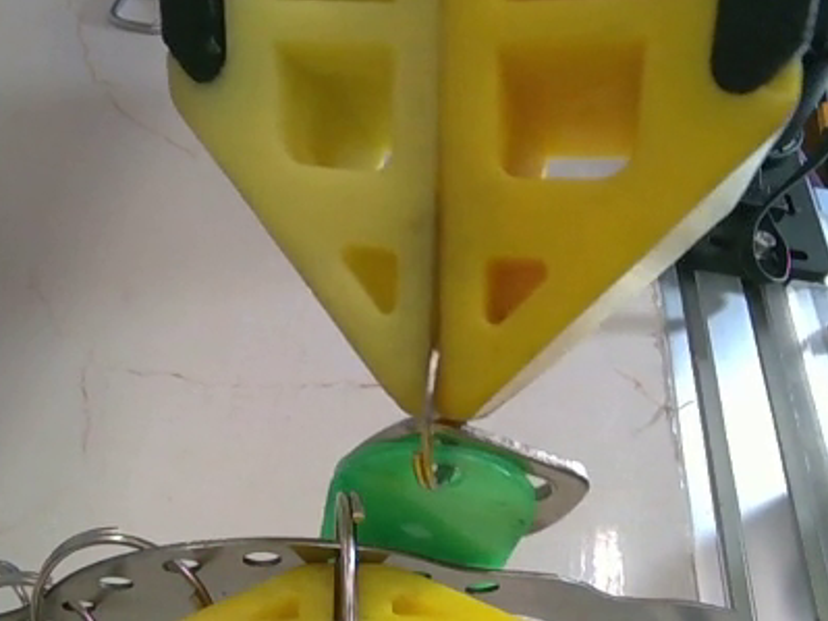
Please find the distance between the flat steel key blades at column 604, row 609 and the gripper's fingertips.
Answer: Around 0.042 meters.
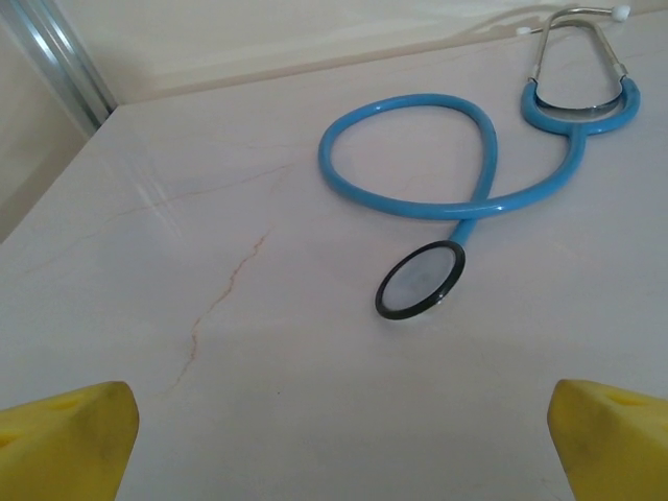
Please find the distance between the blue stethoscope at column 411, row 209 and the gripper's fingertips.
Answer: Around 0.141 meters.
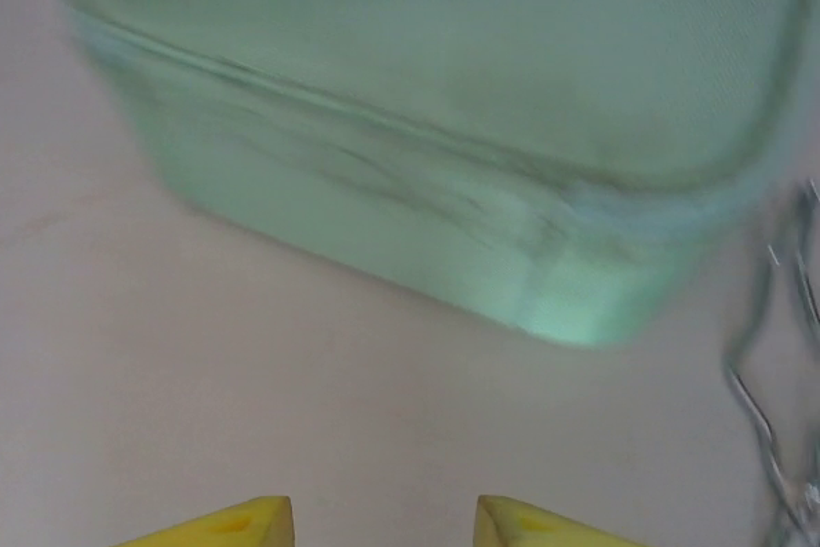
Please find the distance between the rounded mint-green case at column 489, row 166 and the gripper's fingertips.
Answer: Around 0.105 meters.
